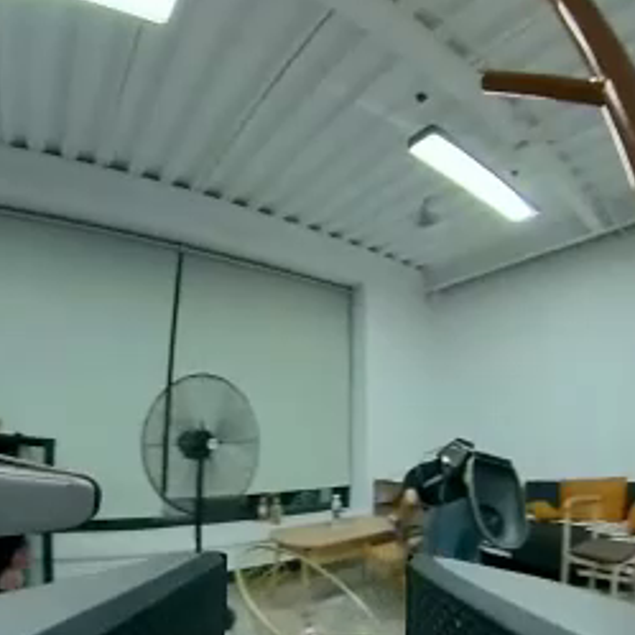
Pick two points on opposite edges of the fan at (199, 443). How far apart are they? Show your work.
Physical span ≈ 71.7 cm
Endpoints: (163, 392), (237, 496)
Span in pixels = √((237 − 163)² + (496 − 392)²) = 128 px
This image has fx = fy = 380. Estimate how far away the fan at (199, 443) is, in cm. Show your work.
Distance from the camera = focal length × physical span ÷ span in pixels = 380 × 71.7 ÷ 128 = 212.9 cm
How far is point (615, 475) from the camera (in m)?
2.410
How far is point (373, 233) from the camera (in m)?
3.276
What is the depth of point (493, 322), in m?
3.468
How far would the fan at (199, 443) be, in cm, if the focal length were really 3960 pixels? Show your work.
Distance from the camera = focal length × physical span ÷ span in pixels = 3960 × 71.7 ÷ 128 = 2218.2 cm
